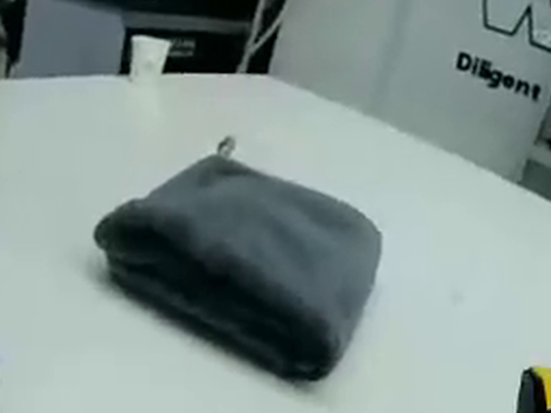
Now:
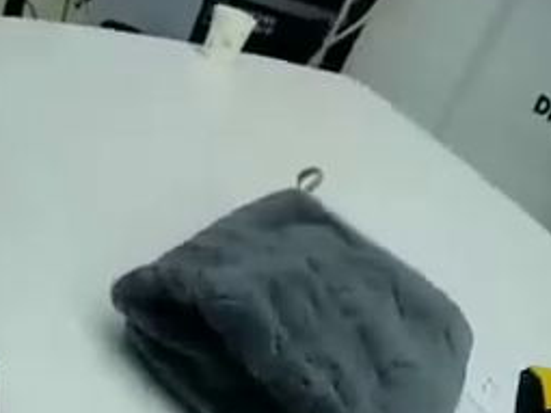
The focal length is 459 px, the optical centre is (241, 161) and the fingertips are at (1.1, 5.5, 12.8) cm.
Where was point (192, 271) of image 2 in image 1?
[147, 205]
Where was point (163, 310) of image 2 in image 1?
[129, 234]
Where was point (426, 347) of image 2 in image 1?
[336, 238]
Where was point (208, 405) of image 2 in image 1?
[175, 295]
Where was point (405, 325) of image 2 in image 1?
[316, 226]
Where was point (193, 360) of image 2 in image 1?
[157, 264]
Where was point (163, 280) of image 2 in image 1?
[125, 215]
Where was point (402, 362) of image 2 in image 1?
[316, 249]
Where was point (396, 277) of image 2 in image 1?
[302, 198]
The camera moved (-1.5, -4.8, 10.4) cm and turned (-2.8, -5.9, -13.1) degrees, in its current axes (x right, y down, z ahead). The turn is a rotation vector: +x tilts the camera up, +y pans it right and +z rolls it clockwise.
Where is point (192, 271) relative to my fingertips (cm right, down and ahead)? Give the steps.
In image 1: (147, 205)
Lens distortion: small
With the camera's turn undone = (147, 205) rotated by (2.8, 5.9, 13.1) degrees = (190, 165)
Disparity in y = 165 - 271 = -106 px
Pixels from centre = 165 - 161 = 4 px
Depth = (focal length * move down - pixels from centre * move ahead) / disparity = (459 * (-4.8) - 4 * 10.4) / (-106) = (-2203.2 - 41.6) / (-106) = -2244.8 / (-106) = 21.2 cm
Right of the camera ≈ -2.3 cm
Down from the camera ≈ 5.2 cm
Offset = (right, down, depth) - fingertips = (-2.3, 5.2, 21.2) - (1.1, 5.5, 12.8) = (-3.4, -0.3, 8.4) cm
Between the fingers? no
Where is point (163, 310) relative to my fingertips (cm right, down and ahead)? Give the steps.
In image 1: (129, 234)
Lens distortion: small
With the camera's turn undone = (129, 234) rotated by (2.8, 5.9, 13.1) degrees = (167, 189)
Disparity in y = 189 - 310 = -121 px
Pixels from centre = 189 - 161 = 28 px
Depth = (focal length * move down - pixels from centre * move ahead) / disparity = (459 * (-4.8) - 28 * 10.4) / (-121) = (-2203.2 - 291.2) / (-121) = -2494.4 / (-121) = 20.6 cm
Right of the camera ≈ -3.7 cm
Down from the camera ≈ 7.0 cm
Offset = (right, down, depth) - fingertips = (-3.7, 7.0, 20.6) - (1.1, 5.5, 12.8) = (-4.8, 1.5, 7.8) cm
Between the fingers? no
